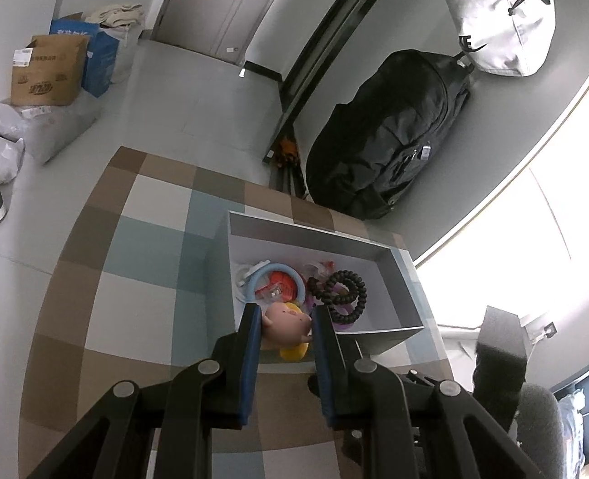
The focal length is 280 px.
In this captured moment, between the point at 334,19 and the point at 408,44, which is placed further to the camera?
the point at 334,19

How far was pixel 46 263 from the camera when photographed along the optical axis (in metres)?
0.484

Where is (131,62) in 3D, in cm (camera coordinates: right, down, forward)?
(-85.9, -95.8, 108.8)

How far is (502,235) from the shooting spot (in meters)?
0.505

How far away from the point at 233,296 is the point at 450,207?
19.02 inches

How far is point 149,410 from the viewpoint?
60 mm

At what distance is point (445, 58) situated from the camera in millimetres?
448

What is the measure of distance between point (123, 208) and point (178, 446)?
235 millimetres

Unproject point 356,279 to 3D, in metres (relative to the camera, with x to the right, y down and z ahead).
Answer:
(0.061, 0.039, 0.267)

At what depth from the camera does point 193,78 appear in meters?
1.488

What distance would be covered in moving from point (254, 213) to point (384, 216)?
0.433m

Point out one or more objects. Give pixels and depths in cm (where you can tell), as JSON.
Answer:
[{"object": "white bag", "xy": [499, 22]}, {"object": "grey box", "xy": [308, 233], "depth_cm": 24.4}, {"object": "black backpack", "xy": [389, 135], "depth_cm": 49.0}]

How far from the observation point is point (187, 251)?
236mm

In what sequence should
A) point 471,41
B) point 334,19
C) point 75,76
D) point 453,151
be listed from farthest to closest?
point 334,19 > point 75,76 > point 453,151 > point 471,41

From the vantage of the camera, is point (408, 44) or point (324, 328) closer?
point (324, 328)

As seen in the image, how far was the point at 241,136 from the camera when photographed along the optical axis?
1282 millimetres

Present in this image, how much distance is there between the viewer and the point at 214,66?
180.1 cm

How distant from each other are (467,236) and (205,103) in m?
1.391
